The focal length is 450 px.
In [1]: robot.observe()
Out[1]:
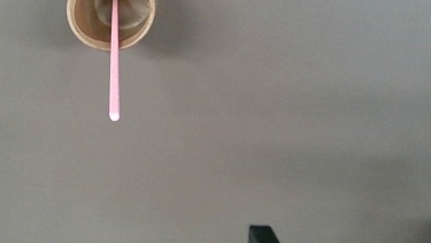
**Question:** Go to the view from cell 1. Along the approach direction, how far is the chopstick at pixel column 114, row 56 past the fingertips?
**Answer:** 10.3 inches

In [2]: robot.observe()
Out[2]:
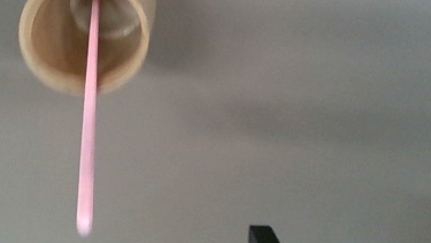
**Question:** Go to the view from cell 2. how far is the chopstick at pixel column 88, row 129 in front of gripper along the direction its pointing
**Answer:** 3.9 inches

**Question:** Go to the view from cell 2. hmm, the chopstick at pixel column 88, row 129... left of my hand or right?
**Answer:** left

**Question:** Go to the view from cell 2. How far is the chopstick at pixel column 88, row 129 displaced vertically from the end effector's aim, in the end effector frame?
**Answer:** 0.6 inches up

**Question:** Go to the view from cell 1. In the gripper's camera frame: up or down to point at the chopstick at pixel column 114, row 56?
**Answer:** up

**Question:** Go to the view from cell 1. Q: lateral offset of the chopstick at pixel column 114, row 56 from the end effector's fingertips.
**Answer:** 0.8 inches left

